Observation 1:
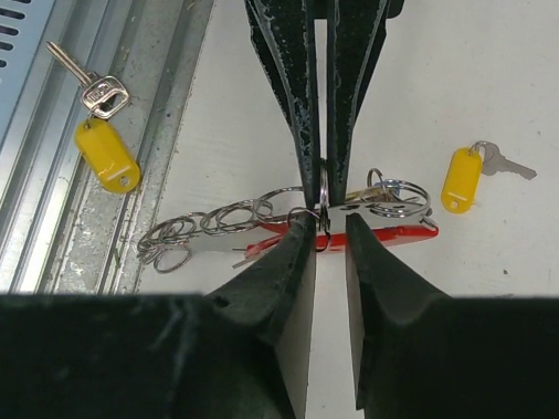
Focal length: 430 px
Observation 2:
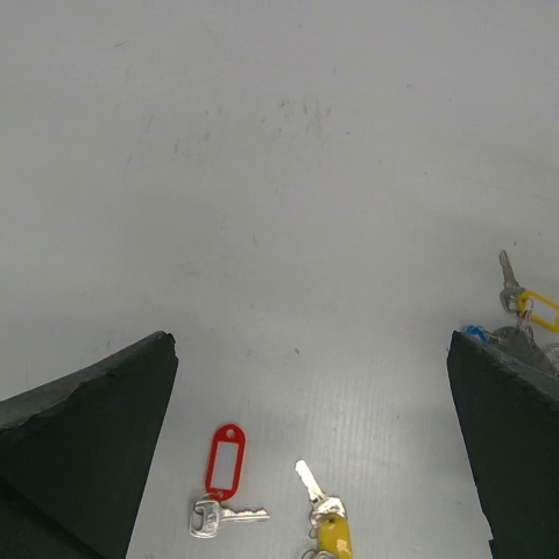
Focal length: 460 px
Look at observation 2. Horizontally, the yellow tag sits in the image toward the right.
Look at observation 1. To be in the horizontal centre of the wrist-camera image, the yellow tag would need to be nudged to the left.
